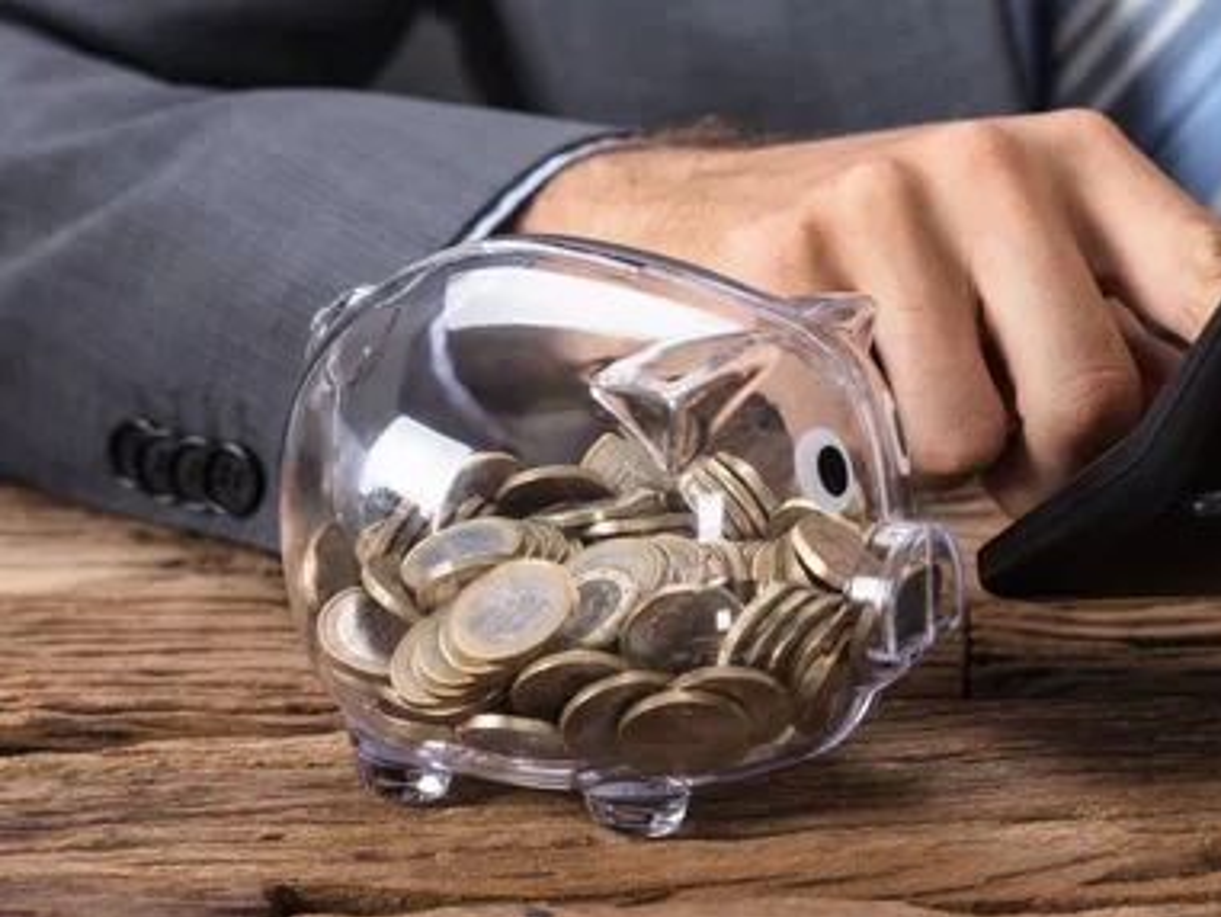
is the glass piggy bank located at x=597, y=527 thinner than 62 millimeters across Answer: no
how far is it the coin located at x=684, y=732 to the pile of coin located at x=597, y=614 Answer: ~27 millimeters
Check the length of the coin located at x=684, y=732. Answer: ~23 millimeters
What is the longest measurement of the pile of coin located at x=597, y=614? Answer: ~99 millimeters
